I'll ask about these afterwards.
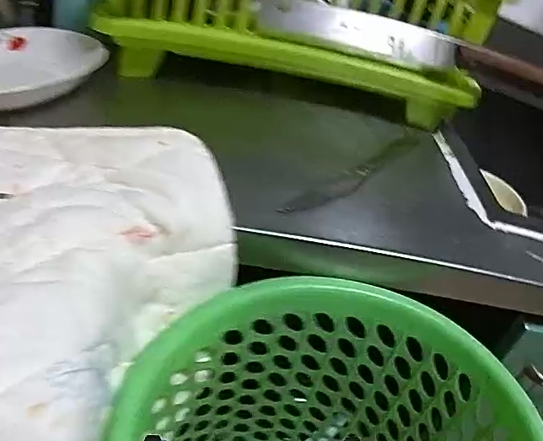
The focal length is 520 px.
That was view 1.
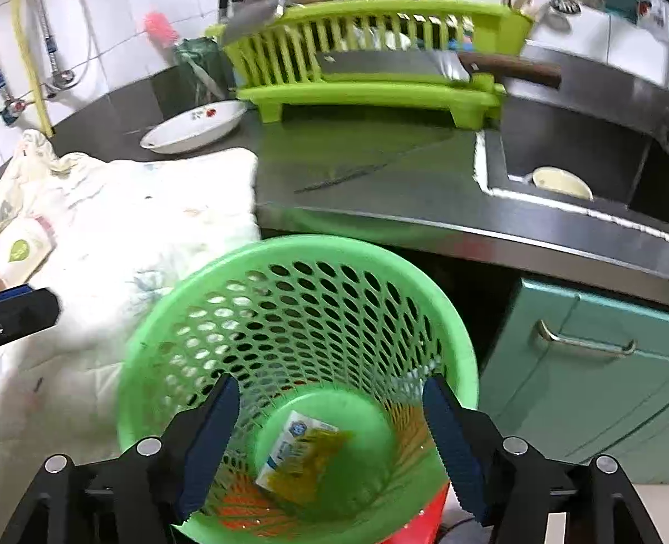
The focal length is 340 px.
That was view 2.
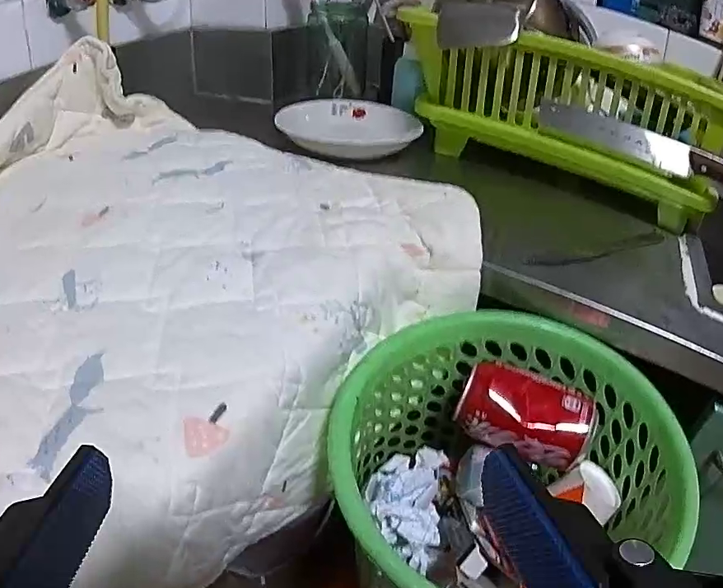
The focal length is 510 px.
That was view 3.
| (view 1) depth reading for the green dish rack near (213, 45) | 46.2 centimetres |
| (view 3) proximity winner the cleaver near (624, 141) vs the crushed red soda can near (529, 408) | The crushed red soda can |
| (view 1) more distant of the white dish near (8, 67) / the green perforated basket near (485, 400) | The white dish |
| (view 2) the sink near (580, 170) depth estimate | 56.8 centimetres |
